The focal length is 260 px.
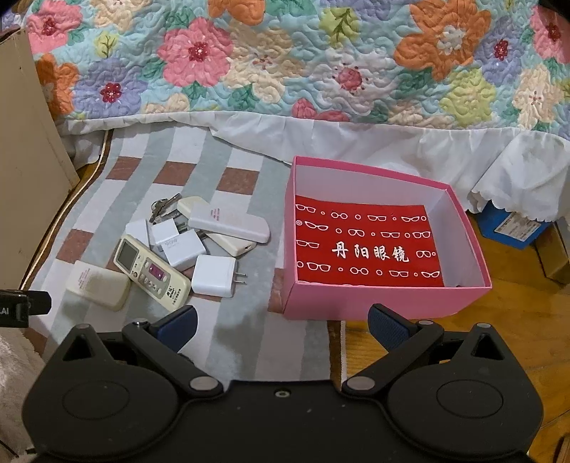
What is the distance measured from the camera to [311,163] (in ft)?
1.243

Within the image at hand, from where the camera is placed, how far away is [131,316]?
12.97 inches

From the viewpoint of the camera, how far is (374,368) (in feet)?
0.205

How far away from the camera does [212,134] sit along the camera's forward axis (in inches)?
20.37

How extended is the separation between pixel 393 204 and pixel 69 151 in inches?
27.90

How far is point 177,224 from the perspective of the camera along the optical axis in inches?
16.67

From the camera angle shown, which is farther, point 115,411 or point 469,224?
point 469,224

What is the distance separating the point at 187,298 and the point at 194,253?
6.6cm

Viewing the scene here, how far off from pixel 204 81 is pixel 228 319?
438 mm

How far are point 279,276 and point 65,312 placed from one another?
356 millimetres

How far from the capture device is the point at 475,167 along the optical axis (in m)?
0.425

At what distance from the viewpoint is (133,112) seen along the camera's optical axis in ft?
1.427

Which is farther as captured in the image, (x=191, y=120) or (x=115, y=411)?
(x=191, y=120)

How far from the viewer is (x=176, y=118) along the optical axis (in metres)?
0.475

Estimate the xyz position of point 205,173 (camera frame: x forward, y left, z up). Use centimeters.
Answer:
(49.6, 15.1, 14.5)

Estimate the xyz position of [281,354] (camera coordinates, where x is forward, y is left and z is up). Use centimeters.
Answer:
(32.7, 0.0, -14.0)

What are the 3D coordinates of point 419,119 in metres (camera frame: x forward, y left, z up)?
(0.387, -0.246, 0.227)

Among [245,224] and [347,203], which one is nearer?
[245,224]

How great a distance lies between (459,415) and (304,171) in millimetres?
385

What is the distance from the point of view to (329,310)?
32.1 centimetres

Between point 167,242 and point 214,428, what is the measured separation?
36.6cm

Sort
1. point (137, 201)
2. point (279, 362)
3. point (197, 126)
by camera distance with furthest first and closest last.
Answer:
point (197, 126)
point (137, 201)
point (279, 362)

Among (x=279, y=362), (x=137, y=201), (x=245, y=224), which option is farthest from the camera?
(x=137, y=201)
